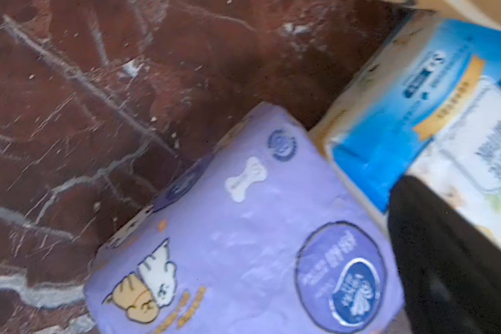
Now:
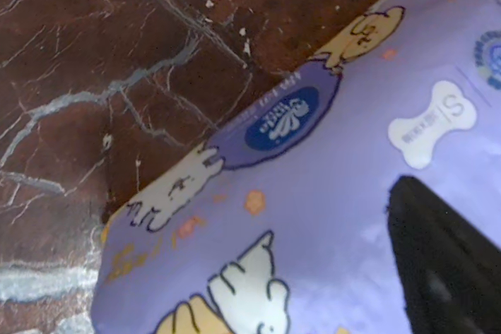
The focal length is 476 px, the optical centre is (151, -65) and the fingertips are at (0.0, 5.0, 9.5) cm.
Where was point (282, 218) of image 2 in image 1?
[174, 231]
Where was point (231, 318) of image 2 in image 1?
[148, 282]
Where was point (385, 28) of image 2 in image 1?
[239, 129]
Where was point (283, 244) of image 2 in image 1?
[174, 244]
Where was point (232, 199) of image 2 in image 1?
[152, 225]
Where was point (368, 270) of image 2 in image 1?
[214, 255]
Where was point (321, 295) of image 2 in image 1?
[191, 269]
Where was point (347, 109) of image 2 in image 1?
[208, 174]
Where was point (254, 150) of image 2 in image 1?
[167, 200]
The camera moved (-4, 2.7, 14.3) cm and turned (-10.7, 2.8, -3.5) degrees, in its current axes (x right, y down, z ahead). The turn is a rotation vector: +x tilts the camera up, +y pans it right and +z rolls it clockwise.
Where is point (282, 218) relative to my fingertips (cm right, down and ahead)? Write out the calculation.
Same point in image 1: (174, 231)
Lens distortion: small
Without the rotation = (174, 231) rotated by (10.7, -2.8, 3.5) degrees = (136, 119)
Parallax in x = 136 - 282 = -146 px
Pixels from centre = 136 - 151 = -15 px
Depth = (focal length · move right - pixels from centre · move ahead) / parallax = (476 · (-4) - (-15) · 14.3) / (-146) = (-1904 - (-214.5)) / (-146) = -1689.5 / (-146) = 11.6 cm
Right of the camera ≈ 3.2 cm
Down from the camera ≈ 6.5 cm
Offset = (right, down, depth) - fingertips = (3.2, 6.5, 11.6) - (0.0, 5.0, 9.5) = (3.2, 1.5, 2.1) cm
If I closed now, would that point be between the fingertips? no
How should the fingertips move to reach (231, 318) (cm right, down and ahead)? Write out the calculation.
Same point in image 1: (148, 282)
Lens distortion: small, but non-square pixels can throw off triangulation
Depth ≈ 11.0 cm
Right of the camera ≈ 1.8 cm
Down from the camera ≈ 8.3 cm
Offset = (right, down, depth) - fingertips = (1.8, 8.3, 11.0) - (0.0, 5.0, 9.5) = (1.8, 3.3, 1.5) cm
If I closed now, would that point be between the fingertips? no
